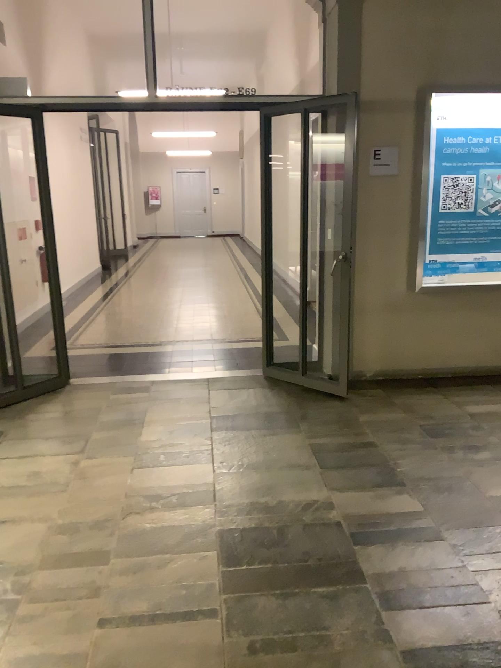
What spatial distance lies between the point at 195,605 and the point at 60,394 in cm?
255

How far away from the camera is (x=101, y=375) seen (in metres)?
4.60

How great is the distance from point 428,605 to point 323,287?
7.61ft

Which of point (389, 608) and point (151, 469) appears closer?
point (389, 608)

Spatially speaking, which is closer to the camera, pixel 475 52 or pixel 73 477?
pixel 73 477

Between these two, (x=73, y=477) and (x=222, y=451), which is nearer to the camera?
(x=73, y=477)

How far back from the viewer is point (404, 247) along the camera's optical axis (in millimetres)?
4219

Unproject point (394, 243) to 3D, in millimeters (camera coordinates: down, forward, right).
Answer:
(-641, 4258, 1104)

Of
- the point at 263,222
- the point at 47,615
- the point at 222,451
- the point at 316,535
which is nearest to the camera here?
the point at 47,615

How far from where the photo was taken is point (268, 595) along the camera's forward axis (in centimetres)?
213

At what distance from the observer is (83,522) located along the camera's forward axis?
2613 millimetres

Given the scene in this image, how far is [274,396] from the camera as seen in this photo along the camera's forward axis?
13.7ft

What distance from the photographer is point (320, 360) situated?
169 inches

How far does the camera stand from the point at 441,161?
13.9 feet

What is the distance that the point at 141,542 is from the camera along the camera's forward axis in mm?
2453

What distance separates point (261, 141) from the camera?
414cm

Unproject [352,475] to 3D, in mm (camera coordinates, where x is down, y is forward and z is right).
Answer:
(805, 3029, 558)

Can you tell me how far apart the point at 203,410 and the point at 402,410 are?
1.41m

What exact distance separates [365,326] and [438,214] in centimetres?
102

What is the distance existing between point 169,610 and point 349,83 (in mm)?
3521

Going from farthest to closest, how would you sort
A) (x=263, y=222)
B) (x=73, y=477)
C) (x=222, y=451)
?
(x=263, y=222)
(x=222, y=451)
(x=73, y=477)

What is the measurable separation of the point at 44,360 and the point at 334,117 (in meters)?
2.82

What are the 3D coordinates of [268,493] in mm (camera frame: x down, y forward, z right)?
(852, 2855, 99)
